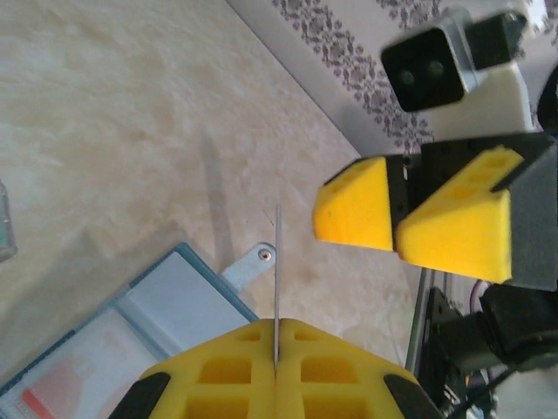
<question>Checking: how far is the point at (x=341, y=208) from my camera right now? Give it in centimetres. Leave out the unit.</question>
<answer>18.7</answer>
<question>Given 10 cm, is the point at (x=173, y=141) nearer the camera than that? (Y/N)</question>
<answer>N</answer>
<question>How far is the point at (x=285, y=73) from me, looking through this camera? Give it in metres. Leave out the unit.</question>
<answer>0.609</answer>
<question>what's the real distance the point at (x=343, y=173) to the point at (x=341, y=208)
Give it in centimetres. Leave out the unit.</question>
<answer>3.3</answer>
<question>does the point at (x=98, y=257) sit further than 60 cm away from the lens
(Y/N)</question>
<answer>N</answer>
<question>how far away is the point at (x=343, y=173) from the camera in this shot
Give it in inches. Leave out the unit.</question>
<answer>8.4</answer>
